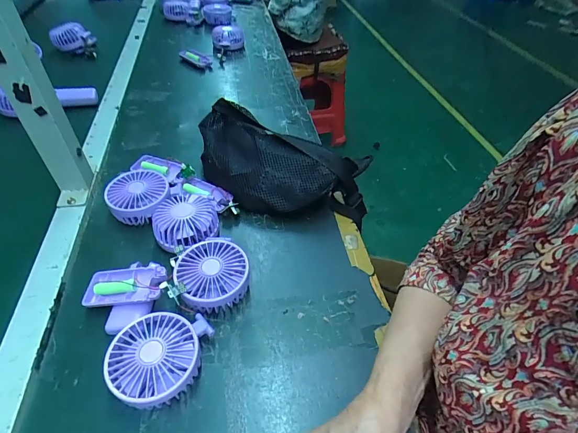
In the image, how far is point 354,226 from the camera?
1.684 ft

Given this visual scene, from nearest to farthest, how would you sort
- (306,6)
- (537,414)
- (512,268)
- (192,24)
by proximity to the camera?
(537,414) < (512,268) < (192,24) < (306,6)

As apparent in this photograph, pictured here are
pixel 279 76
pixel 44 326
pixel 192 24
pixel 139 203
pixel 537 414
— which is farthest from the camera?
pixel 192 24

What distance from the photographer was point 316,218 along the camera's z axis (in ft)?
1.716

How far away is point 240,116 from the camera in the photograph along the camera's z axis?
55.9 cm

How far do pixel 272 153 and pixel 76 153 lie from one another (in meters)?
0.292

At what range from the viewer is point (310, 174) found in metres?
0.497

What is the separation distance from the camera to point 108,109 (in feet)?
2.320

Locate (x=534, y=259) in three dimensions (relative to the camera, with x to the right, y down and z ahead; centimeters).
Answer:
(16.6, 2.9, 22.9)

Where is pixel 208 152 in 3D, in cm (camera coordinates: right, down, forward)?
(-13.7, -10.9, 58.0)

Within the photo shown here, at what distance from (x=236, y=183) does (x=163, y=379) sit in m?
0.282

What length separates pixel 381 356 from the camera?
0.300 m

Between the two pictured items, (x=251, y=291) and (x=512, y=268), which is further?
(x=251, y=291)

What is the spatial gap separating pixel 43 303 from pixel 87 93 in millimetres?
551

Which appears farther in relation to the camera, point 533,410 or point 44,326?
point 44,326

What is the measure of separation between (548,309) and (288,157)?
1.206ft

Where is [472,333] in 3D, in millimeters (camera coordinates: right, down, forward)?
(138, 88, 254)

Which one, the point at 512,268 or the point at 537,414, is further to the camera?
the point at 512,268

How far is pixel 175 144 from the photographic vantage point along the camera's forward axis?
2.113 feet

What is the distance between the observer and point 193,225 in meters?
0.456

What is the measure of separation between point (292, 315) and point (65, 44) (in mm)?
994

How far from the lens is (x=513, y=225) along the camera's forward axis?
260 millimetres

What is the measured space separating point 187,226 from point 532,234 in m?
0.373
